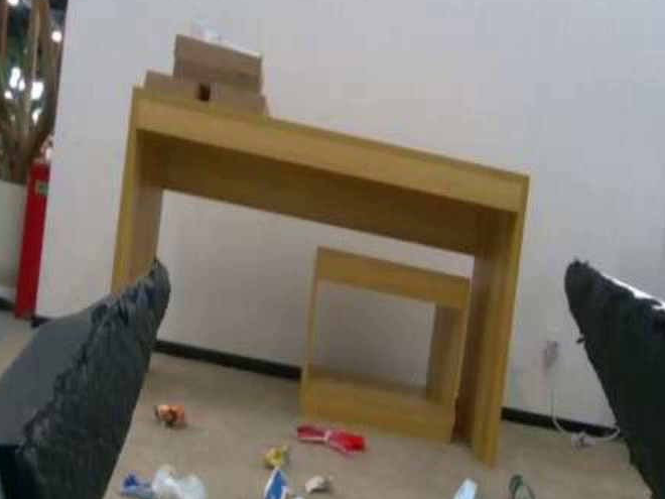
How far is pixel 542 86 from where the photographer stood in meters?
2.293

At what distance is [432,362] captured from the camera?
2057 mm

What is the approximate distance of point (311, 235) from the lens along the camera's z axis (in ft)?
7.426

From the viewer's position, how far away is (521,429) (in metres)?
2.191

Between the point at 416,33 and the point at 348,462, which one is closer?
the point at 348,462

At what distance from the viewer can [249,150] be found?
1.626m

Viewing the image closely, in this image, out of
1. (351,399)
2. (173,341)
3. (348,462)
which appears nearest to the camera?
(348,462)

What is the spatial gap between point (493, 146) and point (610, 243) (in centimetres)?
66.6

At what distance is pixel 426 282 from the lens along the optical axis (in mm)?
1784

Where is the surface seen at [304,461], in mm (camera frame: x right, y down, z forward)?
(-79, 455, 1375)

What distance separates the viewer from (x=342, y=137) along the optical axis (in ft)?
5.410

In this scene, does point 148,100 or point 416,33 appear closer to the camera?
point 148,100

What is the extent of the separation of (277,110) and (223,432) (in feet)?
3.875

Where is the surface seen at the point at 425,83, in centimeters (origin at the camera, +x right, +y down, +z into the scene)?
(42.7, -57.0, 226.1)

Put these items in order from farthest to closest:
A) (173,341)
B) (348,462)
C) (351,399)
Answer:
(173,341) > (351,399) > (348,462)

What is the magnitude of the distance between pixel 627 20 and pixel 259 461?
7.378 feet

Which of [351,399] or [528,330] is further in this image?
[528,330]

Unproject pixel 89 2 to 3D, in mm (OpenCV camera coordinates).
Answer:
(-1077, -818, 2187)

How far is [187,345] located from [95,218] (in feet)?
1.941

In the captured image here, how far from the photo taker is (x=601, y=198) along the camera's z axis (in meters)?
2.311

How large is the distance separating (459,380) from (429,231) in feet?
1.540

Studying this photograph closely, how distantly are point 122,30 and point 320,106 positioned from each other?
35.99 inches

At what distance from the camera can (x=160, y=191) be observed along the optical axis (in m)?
1.894
